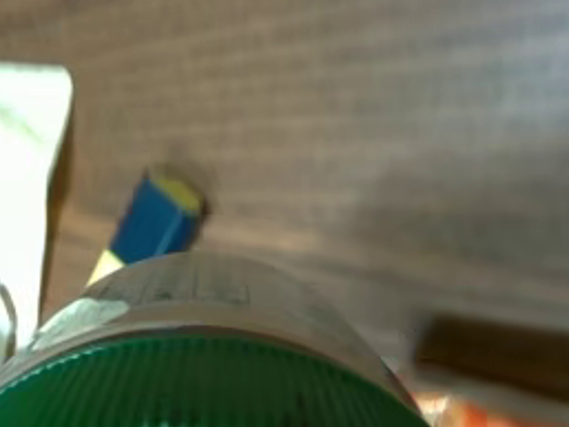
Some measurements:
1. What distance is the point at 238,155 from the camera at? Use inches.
Approx. 9.4 in
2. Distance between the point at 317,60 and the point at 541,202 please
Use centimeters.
Approx. 7.6 cm
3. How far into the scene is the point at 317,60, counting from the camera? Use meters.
Approx. 0.223 m
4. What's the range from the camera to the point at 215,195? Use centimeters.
Approx. 24.5 cm
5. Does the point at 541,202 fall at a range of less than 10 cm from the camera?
No
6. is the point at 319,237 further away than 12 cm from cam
Yes
